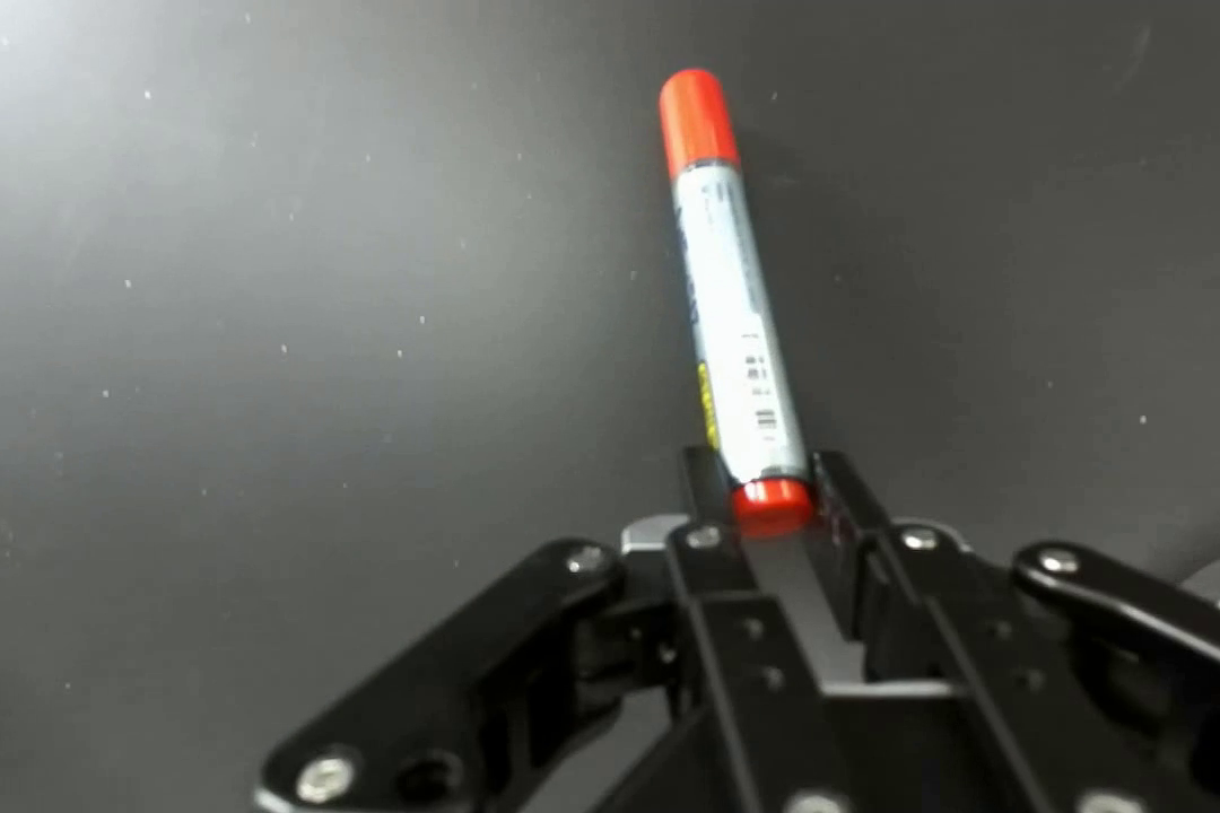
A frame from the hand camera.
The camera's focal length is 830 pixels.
(1) check: width of the marker at (x=740, y=305) < 0.033 m?
Solution: yes
